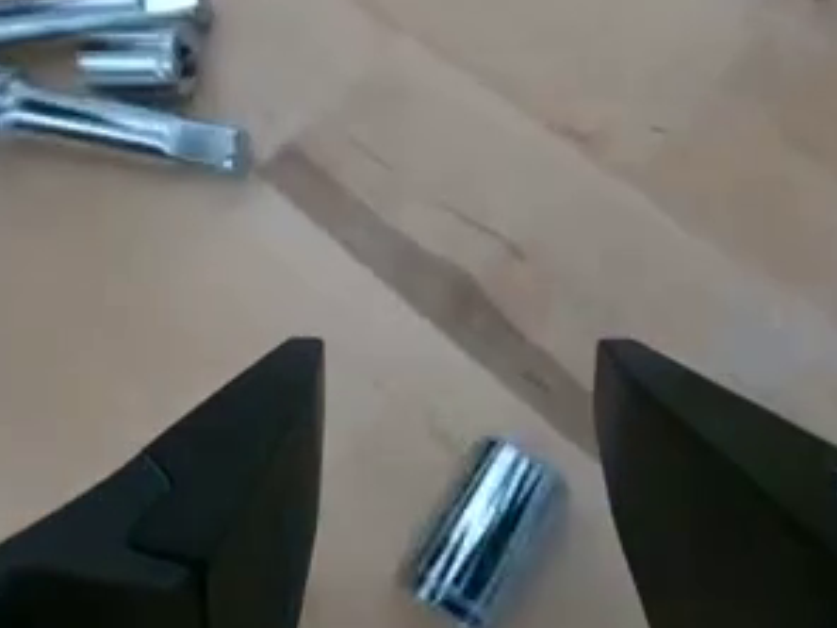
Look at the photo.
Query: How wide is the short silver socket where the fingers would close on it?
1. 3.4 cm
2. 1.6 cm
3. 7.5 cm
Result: 2. 1.6 cm
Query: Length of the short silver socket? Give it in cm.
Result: 2.6 cm
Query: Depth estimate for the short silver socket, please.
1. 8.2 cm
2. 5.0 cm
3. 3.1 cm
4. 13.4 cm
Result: 4. 13.4 cm
